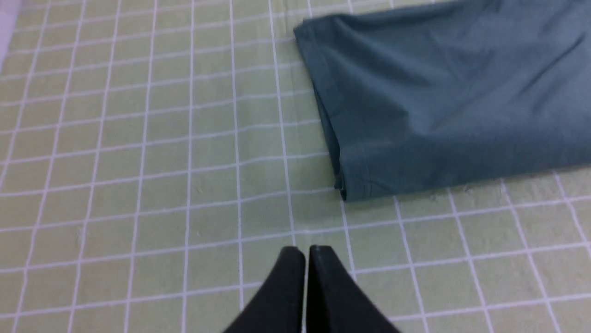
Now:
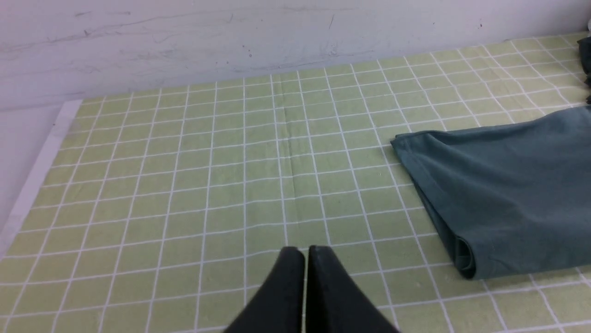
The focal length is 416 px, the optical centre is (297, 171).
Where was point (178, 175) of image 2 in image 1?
[156, 63]
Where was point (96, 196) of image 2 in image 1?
[63, 91]
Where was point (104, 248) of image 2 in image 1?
[78, 154]
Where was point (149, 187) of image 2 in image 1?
[123, 78]
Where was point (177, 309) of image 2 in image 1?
[166, 224]
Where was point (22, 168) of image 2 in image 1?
out of view
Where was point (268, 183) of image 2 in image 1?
[263, 74]
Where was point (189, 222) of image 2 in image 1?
[173, 122]
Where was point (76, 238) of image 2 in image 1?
[46, 142]
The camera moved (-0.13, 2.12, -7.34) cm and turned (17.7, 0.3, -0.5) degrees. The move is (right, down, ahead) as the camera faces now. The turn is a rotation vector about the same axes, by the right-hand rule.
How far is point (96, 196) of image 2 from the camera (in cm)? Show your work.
In image 1: (63, 91)
Lens distortion: small
Without the rotation = (63, 91) rotated by (-17.7, -0.3, 0.5) degrees = (63, 219)
Disparity in x = 63 - 96 = -33 px
Pixels from centre = 63 - 297 = -234 px
Depth = (focal length * move right - pixels from centre * move ahead) / disparity = (416 * (-0.13) - (-234) * (-7.34)) / (-33) = (-54.08 - 1717.56) / (-33) = -1771.64 / (-33) = 53.7 cm
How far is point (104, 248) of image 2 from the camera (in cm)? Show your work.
In image 1: (78, 154)
Lens distortion: small
Without the rotation = (78, 154) rotated by (-17.7, -0.3, 0.5) degrees = (67, 283)
Disparity in x = 67 - 104 = -37 px
Pixels from centre = 67 - 297 = -230 px
Depth = (focal length * move right - pixels from centre * move ahead) / disparity = (416 * (-0.13) - (-230) * (-7.34)) / (-37) = (-54.08 - 1688.2) / (-37) = -1742.28 / (-37) = 47.1 cm
